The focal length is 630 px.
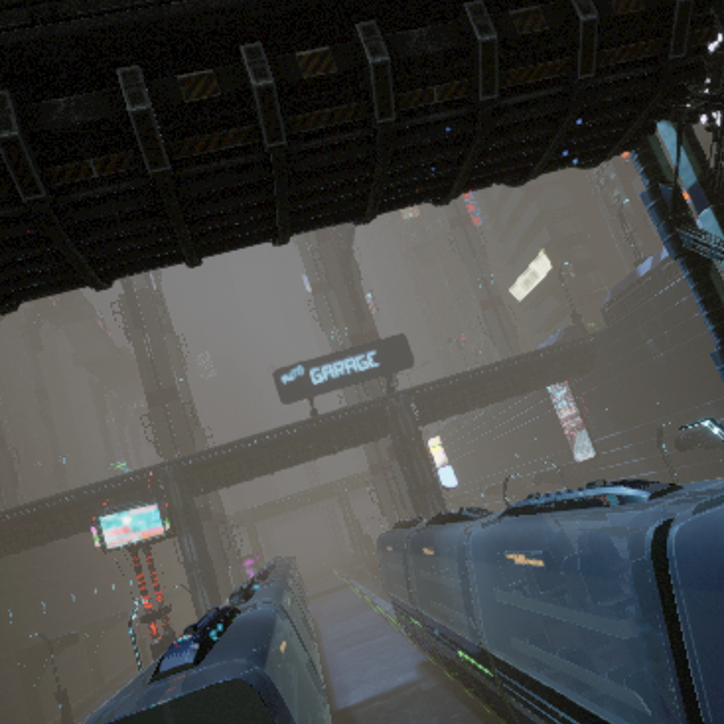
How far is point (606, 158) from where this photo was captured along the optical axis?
10151 millimetres

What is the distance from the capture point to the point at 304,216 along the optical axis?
8.95m

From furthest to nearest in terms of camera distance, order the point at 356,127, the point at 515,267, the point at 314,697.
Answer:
the point at 515,267 → the point at 314,697 → the point at 356,127

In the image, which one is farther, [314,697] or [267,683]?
[314,697]

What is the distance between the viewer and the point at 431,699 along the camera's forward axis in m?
22.6

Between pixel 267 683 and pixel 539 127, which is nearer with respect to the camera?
pixel 539 127

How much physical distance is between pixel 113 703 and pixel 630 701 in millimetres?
39461

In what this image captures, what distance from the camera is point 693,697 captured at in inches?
264

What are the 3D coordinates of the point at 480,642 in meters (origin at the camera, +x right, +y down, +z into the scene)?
(2.80, 6.60, 14.47)

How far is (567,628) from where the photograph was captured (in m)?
14.4

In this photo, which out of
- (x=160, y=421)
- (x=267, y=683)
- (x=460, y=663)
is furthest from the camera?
(x=160, y=421)

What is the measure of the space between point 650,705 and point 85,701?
4585 cm

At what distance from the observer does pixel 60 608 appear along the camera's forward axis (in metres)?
47.6

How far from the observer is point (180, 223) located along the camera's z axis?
797 cm

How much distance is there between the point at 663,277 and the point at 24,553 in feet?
147

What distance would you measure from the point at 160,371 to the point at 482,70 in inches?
1663

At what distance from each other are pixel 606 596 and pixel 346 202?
275 inches

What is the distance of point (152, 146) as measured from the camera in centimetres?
700

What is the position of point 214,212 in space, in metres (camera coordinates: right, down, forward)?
(-1.88, -1.90, 8.21)

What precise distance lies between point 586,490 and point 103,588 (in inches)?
2348

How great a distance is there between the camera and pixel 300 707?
14059 mm

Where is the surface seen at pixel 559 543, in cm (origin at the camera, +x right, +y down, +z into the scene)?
(434, 399, 1358)

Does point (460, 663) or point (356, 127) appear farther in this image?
point (460, 663)
